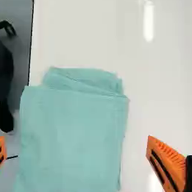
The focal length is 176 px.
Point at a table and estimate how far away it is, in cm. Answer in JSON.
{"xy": [184, 73], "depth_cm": 35.9}
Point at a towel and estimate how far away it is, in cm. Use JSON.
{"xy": [70, 146], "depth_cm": 31.3}
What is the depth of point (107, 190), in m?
0.302
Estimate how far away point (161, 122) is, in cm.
34.0
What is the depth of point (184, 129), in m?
0.339
